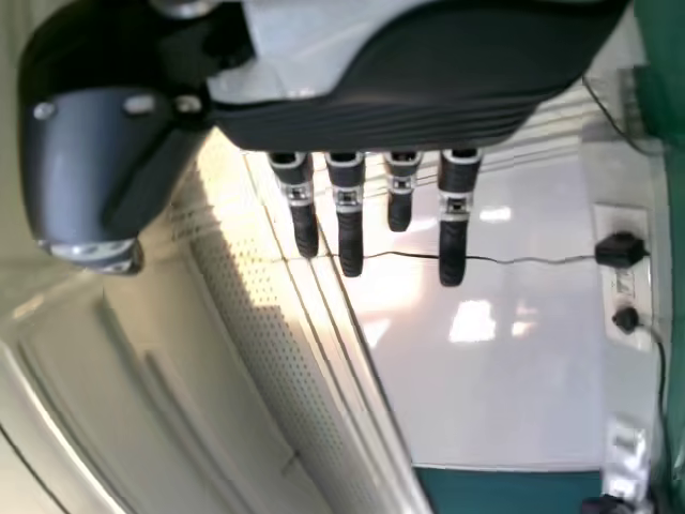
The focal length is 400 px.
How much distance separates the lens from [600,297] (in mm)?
581

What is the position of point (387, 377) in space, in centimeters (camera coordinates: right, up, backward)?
(4.8, -25.6, -83.4)

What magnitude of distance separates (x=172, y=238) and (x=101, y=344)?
29.4 centimetres

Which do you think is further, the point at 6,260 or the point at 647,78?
the point at 6,260

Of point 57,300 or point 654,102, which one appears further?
point 57,300

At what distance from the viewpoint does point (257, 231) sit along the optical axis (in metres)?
0.80

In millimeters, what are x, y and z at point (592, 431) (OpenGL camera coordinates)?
(451, -346, -686)

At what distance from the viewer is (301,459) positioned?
105.1 centimetres

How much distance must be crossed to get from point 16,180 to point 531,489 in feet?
4.11

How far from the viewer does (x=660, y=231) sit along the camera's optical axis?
1.404ft

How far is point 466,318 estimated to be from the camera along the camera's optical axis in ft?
2.31

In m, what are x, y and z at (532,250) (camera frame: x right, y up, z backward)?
(0.265, 0.011, -0.608)

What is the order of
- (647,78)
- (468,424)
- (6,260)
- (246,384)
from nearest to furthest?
(647,78) < (6,260) < (468,424) < (246,384)

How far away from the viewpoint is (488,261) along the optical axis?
64.7 centimetres

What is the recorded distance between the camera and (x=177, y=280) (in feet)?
2.78

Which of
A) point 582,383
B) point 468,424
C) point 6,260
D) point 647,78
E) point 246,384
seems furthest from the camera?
point 246,384

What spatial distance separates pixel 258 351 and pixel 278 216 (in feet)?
1.19

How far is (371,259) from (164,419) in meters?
0.54

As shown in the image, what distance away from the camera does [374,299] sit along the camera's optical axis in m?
0.77

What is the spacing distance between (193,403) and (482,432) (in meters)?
0.63

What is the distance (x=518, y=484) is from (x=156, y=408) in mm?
820

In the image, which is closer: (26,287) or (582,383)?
(26,287)

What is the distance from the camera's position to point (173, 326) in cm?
81.1
